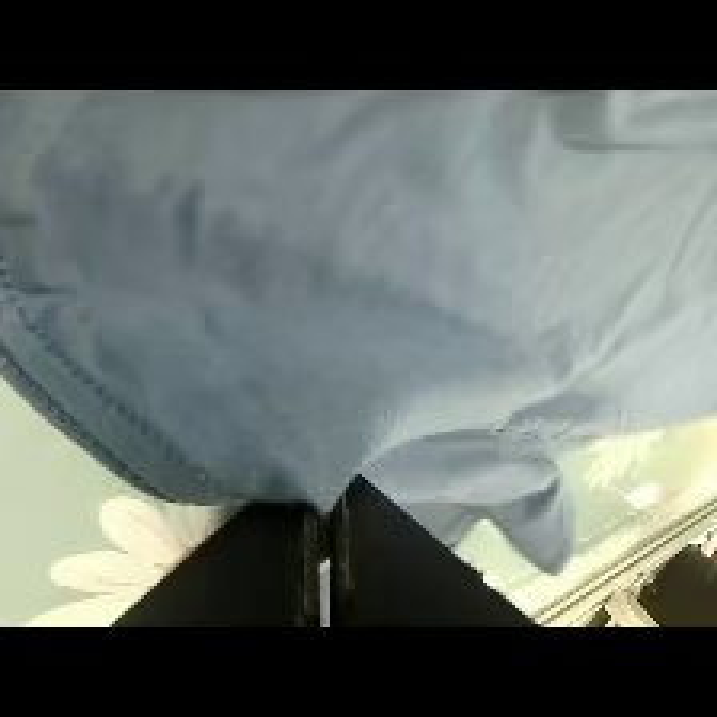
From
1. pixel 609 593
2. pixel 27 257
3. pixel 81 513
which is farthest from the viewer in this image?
pixel 609 593

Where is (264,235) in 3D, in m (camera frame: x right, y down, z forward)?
(-0.017, -0.033, 0.185)

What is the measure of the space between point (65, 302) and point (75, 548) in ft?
0.25

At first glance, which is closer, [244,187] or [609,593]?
[244,187]

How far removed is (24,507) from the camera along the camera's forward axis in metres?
0.18

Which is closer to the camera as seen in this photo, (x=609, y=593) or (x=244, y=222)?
(x=244, y=222)

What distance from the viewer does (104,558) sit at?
0.697 ft

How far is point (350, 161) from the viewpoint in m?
0.19

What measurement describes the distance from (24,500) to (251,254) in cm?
8.0

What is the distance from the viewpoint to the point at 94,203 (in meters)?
0.15

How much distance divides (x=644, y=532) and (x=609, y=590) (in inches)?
2.17

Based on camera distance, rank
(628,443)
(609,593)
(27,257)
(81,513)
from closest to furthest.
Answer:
(27,257)
(81,513)
(628,443)
(609,593)

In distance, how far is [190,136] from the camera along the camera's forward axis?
158 millimetres

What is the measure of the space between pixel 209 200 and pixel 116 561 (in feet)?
0.35

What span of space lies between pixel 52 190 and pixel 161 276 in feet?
0.11

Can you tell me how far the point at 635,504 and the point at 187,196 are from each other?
0.48 meters

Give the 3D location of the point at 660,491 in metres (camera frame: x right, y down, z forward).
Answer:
(0.247, 0.091, 0.581)

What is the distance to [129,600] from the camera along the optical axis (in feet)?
0.75

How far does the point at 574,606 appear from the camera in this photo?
585 mm

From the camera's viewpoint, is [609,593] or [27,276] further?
[609,593]

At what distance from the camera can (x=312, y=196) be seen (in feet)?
0.62

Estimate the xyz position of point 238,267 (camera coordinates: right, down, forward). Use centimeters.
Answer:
(-2.3, -2.5, 18.5)

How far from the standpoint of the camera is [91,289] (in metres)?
0.16
